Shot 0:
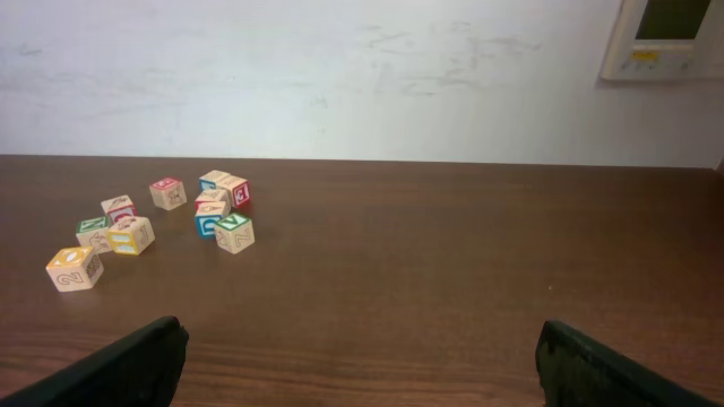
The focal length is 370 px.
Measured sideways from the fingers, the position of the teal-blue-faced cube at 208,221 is 17.4 cm to the left.
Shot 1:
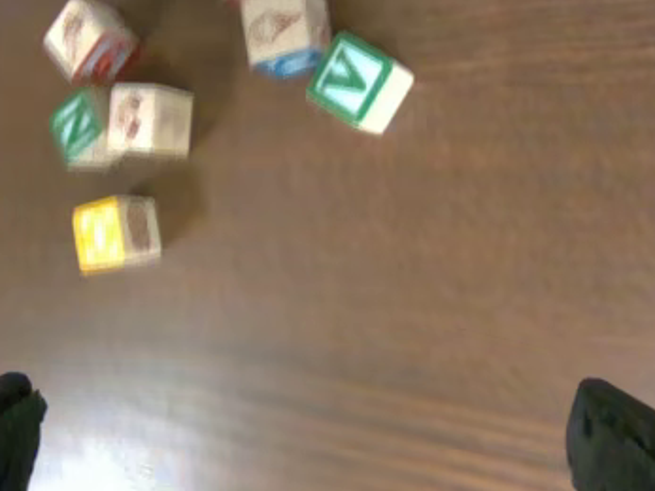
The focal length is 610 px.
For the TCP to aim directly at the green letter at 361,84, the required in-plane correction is 2.4 cm to the right and 0.4 cm up.
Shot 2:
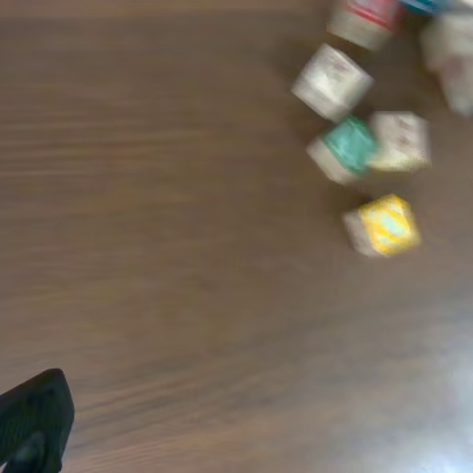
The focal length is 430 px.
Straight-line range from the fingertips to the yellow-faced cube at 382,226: 20.5 cm.
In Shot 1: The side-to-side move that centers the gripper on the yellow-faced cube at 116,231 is 9.3 cm to the left.
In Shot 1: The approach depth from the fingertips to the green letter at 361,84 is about 17.3 cm.
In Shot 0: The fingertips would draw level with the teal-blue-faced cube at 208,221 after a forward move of 29.9 cm.
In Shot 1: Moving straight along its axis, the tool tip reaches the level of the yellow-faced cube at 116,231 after 19.5 cm.
